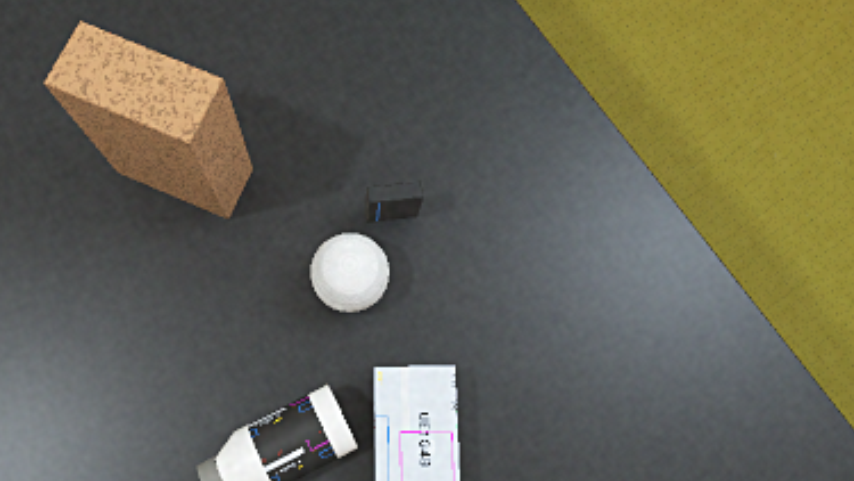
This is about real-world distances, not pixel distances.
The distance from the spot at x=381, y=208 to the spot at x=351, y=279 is 63mm.
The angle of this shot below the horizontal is 75°.
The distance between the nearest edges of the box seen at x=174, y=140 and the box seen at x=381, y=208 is 93mm.
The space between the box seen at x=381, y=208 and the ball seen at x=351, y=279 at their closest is 19mm.
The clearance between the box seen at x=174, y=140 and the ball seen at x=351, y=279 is 76mm.
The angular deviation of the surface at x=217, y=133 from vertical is 0°.
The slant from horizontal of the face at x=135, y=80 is 0°.
